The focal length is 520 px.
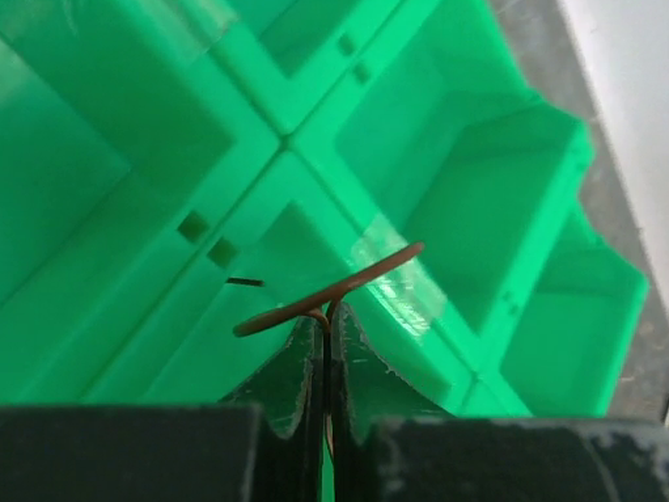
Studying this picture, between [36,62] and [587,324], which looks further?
[587,324]

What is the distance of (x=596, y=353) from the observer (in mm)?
296

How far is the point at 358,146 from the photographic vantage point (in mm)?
259

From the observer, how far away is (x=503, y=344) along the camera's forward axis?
210 mm

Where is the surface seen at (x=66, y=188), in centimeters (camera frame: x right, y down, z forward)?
(-9.0, -2.1, 17.1)

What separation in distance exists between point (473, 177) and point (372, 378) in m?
0.203

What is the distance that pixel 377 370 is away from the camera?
9.7cm

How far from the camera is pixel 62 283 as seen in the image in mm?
139

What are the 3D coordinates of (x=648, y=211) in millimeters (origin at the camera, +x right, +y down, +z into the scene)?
(318, -40, 514)

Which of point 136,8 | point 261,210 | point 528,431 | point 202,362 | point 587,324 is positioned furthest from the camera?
point 587,324

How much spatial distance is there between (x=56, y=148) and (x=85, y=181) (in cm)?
1.4

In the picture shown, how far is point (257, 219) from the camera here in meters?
0.133

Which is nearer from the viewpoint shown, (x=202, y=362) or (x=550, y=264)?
(x=202, y=362)

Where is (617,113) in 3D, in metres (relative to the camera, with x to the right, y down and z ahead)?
(0.253, -0.123, 0.455)

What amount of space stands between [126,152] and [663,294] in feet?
1.964

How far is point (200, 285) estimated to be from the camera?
12.5 cm

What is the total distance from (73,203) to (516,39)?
1.015ft

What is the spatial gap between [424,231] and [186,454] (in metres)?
0.241

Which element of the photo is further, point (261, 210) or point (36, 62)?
point (36, 62)

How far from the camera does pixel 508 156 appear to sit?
266 mm

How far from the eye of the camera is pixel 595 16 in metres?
0.411

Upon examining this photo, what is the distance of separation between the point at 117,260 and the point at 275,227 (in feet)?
0.170

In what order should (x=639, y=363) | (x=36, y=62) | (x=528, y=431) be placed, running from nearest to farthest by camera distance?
(x=528, y=431) → (x=36, y=62) → (x=639, y=363)
